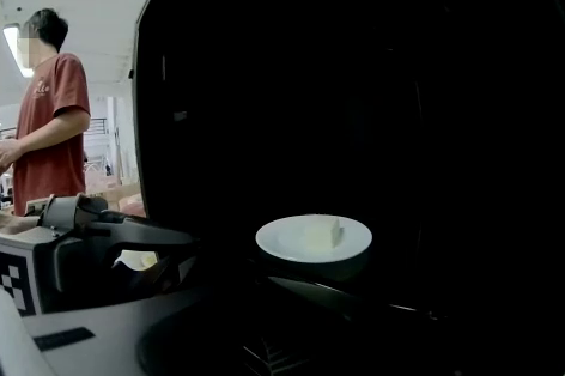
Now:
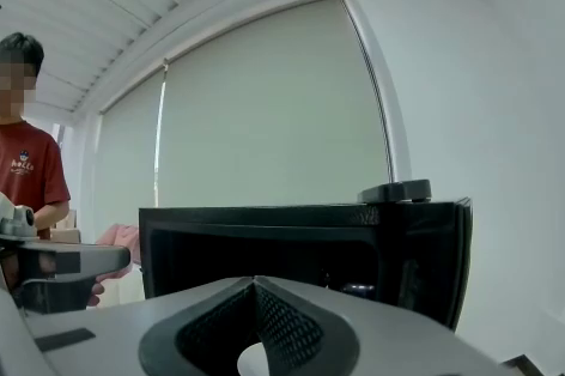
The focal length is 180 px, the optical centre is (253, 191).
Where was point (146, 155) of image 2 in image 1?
hidden
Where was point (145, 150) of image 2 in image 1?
hidden
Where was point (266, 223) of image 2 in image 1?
moved
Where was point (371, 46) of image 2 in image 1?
out of view
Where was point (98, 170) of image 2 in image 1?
hidden
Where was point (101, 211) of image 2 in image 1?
hidden
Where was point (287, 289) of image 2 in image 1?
on the gripper
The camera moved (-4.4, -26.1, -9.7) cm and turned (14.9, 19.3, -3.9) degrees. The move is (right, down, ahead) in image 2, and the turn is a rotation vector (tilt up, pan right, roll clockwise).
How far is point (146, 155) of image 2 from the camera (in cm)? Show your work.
In image 1: hidden, so can't triangulate
Depth ~ 157.8 cm
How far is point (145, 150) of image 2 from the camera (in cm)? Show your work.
In image 1: hidden, so can't triangulate
Depth ~ 159.6 cm
